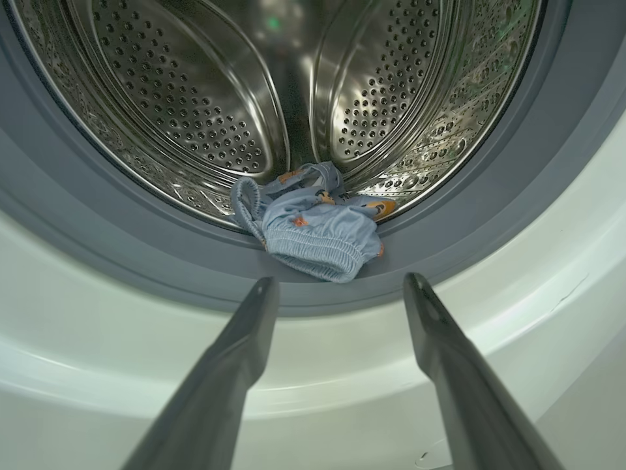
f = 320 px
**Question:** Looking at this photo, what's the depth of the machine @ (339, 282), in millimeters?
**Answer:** Approximately 202 millimeters.

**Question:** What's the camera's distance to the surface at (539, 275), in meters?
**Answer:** Depth: 0.215 meters.

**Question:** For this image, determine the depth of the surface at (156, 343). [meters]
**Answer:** Approximately 0.195 meters.

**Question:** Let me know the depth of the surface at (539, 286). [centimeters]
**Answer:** Its depth is about 21.9 centimeters.

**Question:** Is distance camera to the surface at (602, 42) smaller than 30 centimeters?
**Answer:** Yep

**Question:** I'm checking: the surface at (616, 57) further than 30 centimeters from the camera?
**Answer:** Nope

